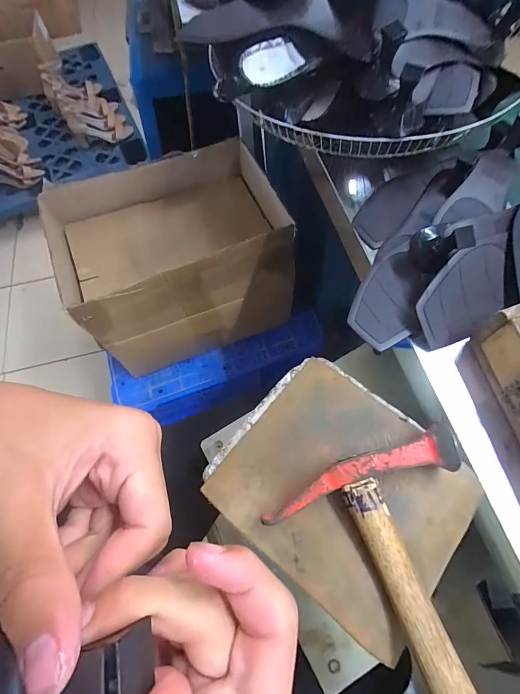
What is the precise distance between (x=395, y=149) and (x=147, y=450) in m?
0.424

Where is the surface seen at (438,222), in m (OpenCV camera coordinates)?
(0.191, -0.133, 0.365)

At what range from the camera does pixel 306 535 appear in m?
0.256

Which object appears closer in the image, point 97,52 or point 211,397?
point 211,397

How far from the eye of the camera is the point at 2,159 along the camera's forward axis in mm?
1387

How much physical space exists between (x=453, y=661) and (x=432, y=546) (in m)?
0.063

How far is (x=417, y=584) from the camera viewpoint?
23.0cm

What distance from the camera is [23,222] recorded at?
143.5cm

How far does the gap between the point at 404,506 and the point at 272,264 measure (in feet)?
1.842

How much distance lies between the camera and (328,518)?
0.851ft

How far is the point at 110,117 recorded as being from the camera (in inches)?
64.97

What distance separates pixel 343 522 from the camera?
257 mm

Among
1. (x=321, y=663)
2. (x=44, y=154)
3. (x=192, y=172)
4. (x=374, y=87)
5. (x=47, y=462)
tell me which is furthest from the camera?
(x=44, y=154)

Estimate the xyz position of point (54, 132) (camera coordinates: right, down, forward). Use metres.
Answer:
(-0.952, -0.994, 1.586)

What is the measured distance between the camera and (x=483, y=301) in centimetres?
35.4

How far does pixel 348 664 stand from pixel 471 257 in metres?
0.423

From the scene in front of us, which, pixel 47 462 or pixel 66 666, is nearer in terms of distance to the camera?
pixel 66 666

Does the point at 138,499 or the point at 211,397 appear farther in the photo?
the point at 211,397

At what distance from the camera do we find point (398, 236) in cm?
40.8

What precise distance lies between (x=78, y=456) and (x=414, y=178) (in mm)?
497

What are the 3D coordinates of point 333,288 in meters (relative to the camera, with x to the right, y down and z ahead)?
(0.192, -0.153, 0.895)

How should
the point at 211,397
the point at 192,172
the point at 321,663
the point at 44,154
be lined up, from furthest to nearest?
the point at 44,154, the point at 211,397, the point at 192,172, the point at 321,663
